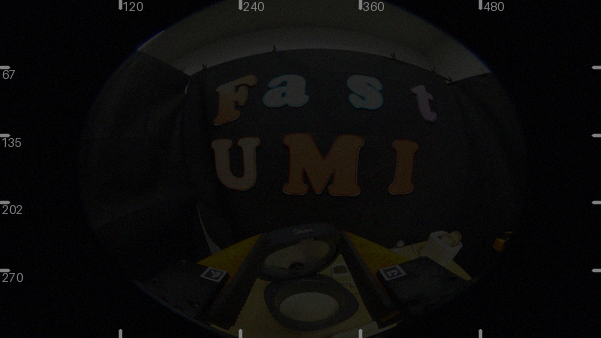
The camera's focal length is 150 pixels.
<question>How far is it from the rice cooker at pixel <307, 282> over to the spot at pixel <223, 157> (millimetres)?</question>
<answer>793 mm</answer>
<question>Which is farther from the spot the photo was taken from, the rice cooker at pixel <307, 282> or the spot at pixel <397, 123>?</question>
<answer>The spot at pixel <397, 123></answer>
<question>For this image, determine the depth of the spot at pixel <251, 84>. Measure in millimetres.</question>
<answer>707 mm</answer>
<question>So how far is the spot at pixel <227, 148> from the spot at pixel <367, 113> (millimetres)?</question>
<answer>771 mm</answer>
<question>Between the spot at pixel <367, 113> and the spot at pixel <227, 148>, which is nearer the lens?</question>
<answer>The spot at pixel <367, 113></answer>
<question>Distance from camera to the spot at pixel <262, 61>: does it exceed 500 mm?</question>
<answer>Yes</answer>
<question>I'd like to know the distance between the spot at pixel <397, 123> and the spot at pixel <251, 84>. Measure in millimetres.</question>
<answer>830 mm</answer>
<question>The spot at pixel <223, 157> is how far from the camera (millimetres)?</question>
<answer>781 mm</answer>
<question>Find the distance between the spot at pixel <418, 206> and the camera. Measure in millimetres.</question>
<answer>649 mm</answer>
